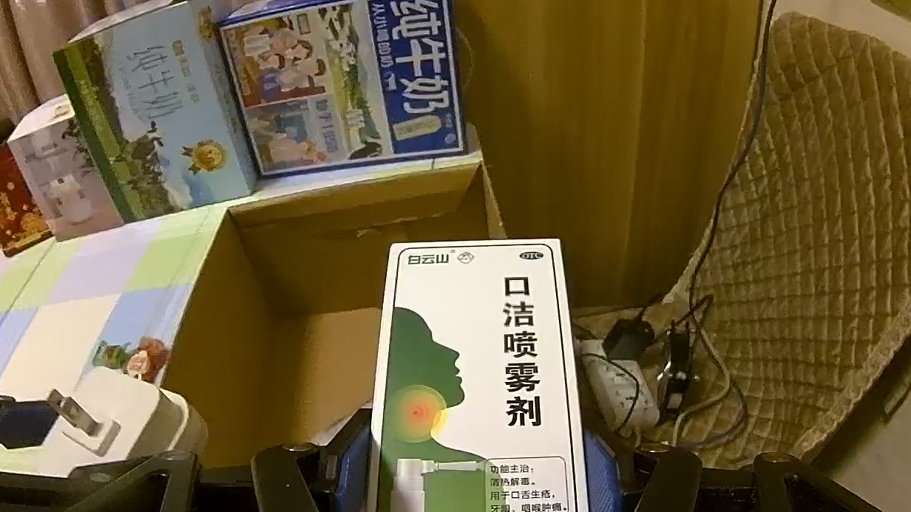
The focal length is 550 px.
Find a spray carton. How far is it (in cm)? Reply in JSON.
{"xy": [476, 408], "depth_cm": 12.7}
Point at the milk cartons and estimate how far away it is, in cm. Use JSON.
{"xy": [344, 74], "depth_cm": 59.8}
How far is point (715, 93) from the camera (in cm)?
77.2
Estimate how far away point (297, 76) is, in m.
0.594
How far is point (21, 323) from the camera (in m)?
0.520
